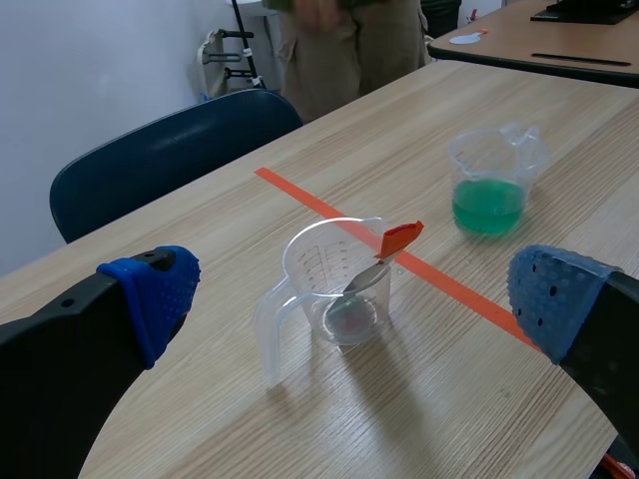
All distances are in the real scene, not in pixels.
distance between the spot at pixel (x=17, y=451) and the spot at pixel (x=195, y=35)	88.3 inches
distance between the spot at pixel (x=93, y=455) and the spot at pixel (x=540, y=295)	14.2 inches
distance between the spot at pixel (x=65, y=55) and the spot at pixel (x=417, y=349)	47.3 inches
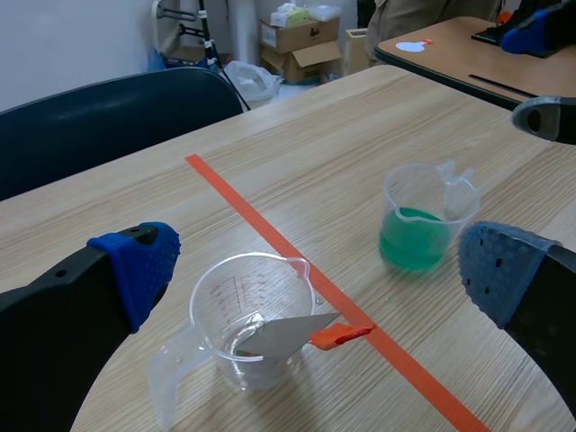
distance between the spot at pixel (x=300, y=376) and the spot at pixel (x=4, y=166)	19.0 inches
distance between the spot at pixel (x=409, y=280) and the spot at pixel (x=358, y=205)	4.9 inches
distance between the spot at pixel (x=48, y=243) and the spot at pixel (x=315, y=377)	13.6 inches
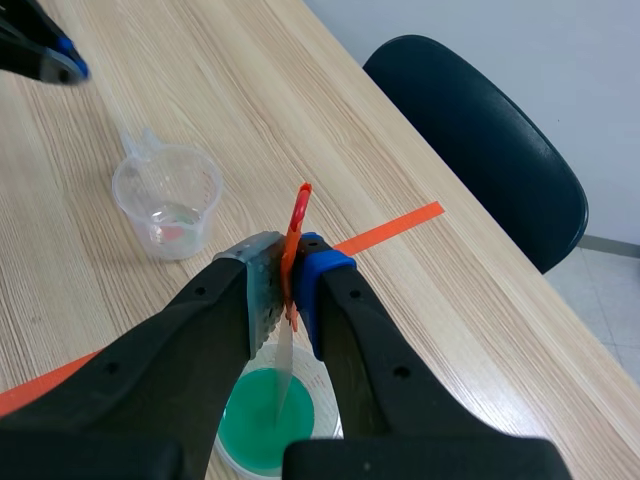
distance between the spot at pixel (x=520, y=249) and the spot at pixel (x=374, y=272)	9.2 inches
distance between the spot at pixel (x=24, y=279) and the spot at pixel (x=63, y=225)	2.5 inches
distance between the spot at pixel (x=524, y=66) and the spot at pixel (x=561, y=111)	7.7 inches
